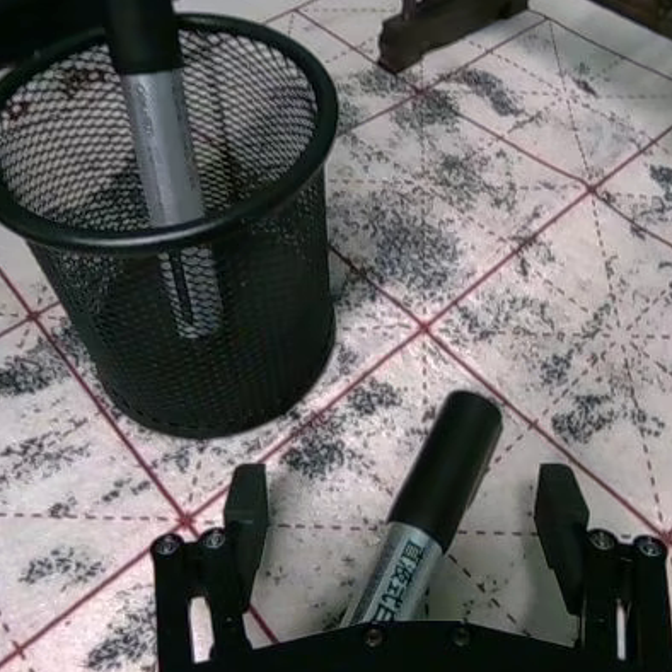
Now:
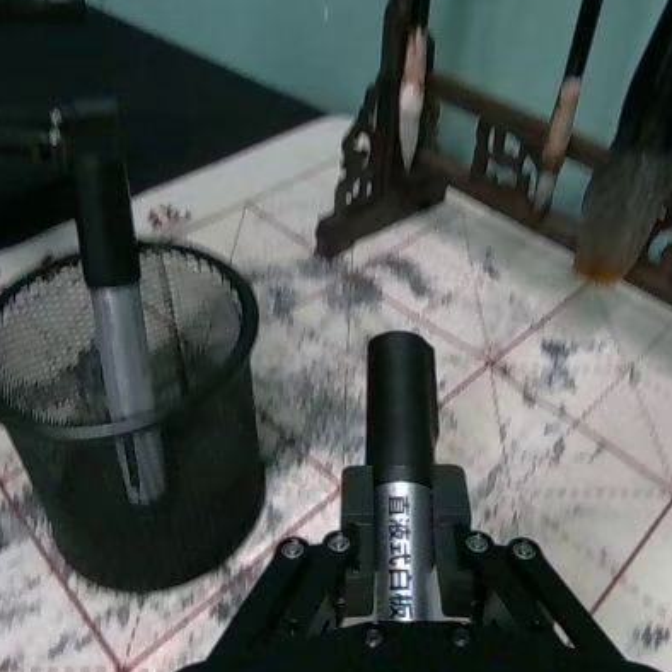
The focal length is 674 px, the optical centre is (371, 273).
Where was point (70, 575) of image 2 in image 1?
[120, 416]
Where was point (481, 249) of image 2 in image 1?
[574, 63]
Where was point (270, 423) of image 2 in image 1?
[336, 254]
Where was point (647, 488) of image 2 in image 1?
out of view
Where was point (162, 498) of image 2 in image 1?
[219, 331]
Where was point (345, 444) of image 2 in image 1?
[425, 278]
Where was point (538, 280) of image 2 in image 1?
[643, 98]
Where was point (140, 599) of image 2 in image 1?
[200, 444]
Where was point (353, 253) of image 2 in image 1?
[423, 66]
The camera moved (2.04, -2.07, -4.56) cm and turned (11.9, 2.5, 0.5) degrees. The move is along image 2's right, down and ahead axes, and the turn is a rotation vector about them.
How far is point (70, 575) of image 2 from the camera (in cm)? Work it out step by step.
Match in image 1: (120, 416)
Lens distortion: small
Without the rotation = (120, 416) rotated by (-11.9, -2.5, -0.5) degrees = (69, 578)
Disparity in y = 578 − 575 = 3 px, too small to triangulate
Depth by eye ≈ 24.2 cm
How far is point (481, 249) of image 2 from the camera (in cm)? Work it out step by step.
Match in image 1: (574, 63)
Lens distortion: small
Without the rotation = (574, 63) rotated by (-11.9, -2.5, -0.5) degrees = (534, 209)
Disparity in x = 534 − 481 = 53 px
Pixels from centre = 534 − 371 = 163 px
Depth = (focal length × move right − pixels from centre × move ahead) / disparity = (674 × 2.04 − 163 × (-4.56)) / 53 = (1374.96 − (-743.28)) / 53 = 2118.24 / 53 = 40.0 cm
